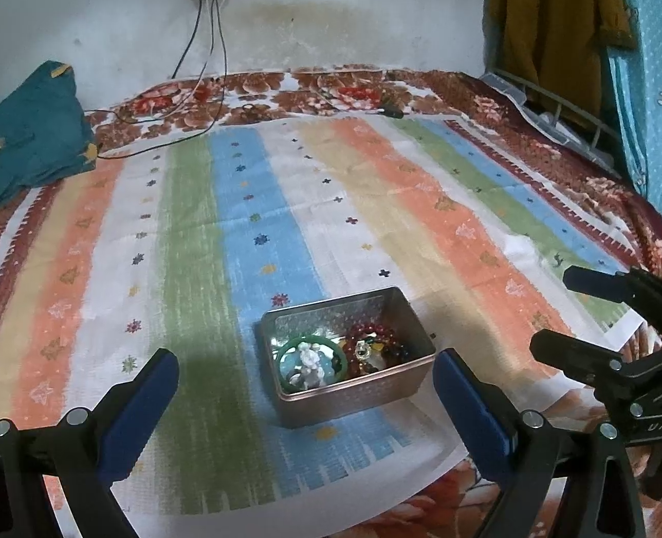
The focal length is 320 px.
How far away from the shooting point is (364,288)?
1.309ft

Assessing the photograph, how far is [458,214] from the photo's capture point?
53.7 cm

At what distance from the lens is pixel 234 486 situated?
0.210 m

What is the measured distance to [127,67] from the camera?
28.92 inches

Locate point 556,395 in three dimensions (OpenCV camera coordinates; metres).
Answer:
(0.266, 0.146, 0.277)

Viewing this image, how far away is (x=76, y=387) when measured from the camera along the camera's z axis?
0.247 metres

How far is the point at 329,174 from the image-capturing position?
1.934 ft

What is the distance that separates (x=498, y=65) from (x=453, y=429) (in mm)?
1499

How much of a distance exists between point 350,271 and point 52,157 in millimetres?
823

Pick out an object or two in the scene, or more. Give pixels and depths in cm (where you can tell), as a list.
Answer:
- green bangle (310, 360)
- striped cloth (207, 245): 43.5 cm
- tin (351, 384): 23.8 cm

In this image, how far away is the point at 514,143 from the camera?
880mm

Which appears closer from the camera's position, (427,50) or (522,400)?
(522,400)

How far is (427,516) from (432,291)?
27.8 cm

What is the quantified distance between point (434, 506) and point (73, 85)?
133.7 centimetres

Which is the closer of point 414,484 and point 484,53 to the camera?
point 414,484

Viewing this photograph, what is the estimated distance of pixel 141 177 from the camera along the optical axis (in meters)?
0.559

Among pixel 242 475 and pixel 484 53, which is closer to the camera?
pixel 242 475

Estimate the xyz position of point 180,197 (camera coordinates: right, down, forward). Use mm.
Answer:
(-271, -130, 516)
